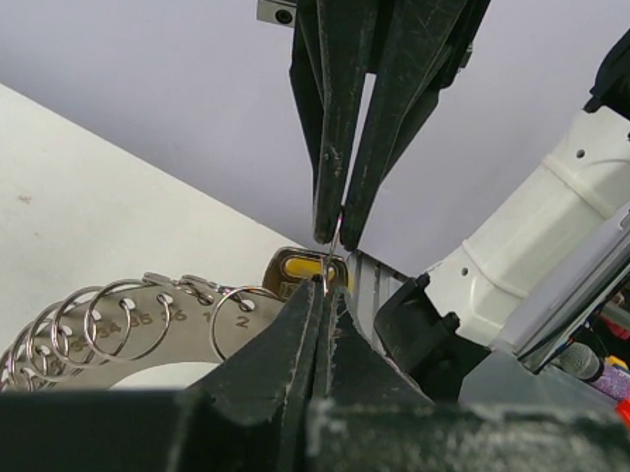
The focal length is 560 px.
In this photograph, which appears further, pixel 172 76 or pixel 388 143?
pixel 172 76

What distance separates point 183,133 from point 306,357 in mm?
681

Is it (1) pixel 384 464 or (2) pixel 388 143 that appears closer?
(1) pixel 384 464

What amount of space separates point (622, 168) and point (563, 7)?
318 millimetres

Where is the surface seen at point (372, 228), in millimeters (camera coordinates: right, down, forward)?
(80, -10, 758)

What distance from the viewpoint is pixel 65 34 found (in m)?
0.70

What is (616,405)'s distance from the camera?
32.06 inches

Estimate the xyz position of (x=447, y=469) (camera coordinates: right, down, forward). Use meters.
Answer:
(0.007, 0.013, 0.031)

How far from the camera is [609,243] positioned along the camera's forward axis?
70.7cm

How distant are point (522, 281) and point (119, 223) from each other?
1.295 ft

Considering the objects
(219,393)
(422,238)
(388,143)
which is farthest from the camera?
(422,238)

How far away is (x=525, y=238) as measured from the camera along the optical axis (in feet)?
1.31

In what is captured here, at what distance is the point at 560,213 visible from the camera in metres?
0.39

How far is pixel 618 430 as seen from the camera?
0.03 metres

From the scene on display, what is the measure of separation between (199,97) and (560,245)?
489 mm

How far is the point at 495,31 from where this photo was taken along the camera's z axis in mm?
619

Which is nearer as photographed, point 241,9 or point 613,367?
point 241,9

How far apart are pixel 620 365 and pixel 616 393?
0.14 m

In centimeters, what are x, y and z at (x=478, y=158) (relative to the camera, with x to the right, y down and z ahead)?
(20.7, -9.8, 69.2)

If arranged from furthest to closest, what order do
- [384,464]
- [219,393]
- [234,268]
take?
[234,268] > [219,393] > [384,464]

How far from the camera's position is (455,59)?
19.5 centimetres

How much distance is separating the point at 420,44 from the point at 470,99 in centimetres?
55.0

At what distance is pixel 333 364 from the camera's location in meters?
0.09
